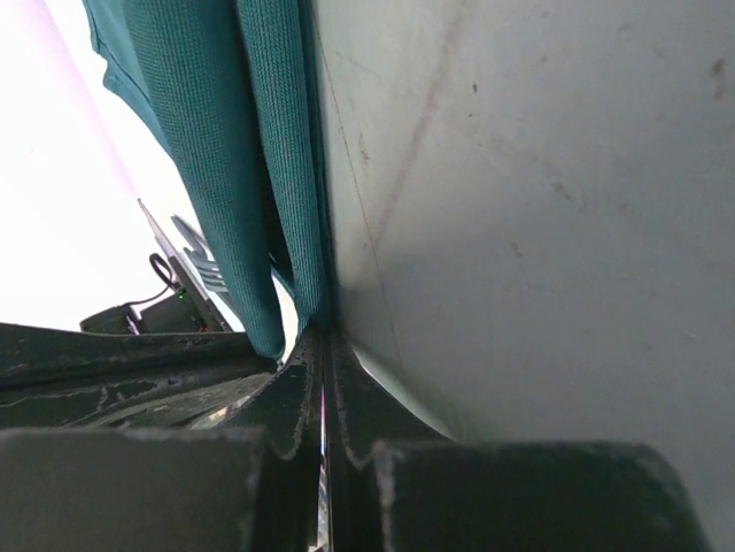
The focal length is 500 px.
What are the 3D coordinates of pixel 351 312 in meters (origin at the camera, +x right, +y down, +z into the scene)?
(-0.004, 0.009, 0.129)

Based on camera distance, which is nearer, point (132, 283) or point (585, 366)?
point (585, 366)

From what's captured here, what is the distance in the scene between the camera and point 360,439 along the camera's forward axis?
0.228 feet

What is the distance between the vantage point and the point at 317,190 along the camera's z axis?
0.351 ft

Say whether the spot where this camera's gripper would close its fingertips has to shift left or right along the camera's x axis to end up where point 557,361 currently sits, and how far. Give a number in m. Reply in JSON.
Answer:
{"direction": "right", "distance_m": 0.039}

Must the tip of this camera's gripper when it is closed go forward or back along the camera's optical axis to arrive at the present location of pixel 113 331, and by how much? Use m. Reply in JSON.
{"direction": "forward", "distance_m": 0.369}

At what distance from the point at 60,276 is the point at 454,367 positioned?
0.85 meters

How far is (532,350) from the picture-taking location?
2.80 inches

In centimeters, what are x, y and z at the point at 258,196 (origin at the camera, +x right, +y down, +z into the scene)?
(-2.4, -1.8, 10.9)

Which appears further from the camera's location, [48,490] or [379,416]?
[379,416]

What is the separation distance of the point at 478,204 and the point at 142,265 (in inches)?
34.51

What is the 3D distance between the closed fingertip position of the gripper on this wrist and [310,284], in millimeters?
32

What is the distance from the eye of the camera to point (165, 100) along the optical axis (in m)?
0.09

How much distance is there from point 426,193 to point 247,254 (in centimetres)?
5.5

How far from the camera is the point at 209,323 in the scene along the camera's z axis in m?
0.52

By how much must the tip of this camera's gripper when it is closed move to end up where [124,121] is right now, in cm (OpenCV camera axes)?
(-19.7, -15.1, 26.2)

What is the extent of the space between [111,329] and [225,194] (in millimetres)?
489

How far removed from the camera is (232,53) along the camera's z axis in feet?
0.28

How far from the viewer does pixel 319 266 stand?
118 mm

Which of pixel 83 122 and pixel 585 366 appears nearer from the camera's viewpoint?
pixel 585 366

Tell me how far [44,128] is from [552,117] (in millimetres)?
809

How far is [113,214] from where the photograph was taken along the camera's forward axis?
0.78 metres

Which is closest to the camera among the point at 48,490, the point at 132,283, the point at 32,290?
the point at 48,490

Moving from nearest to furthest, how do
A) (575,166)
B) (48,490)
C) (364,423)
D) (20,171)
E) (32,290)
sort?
(48,490), (575,166), (364,423), (20,171), (32,290)

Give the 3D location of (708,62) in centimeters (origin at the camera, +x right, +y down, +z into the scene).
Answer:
(2.4, -1.5, 3.7)

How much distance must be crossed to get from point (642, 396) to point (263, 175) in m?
0.08

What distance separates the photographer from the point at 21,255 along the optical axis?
721 millimetres
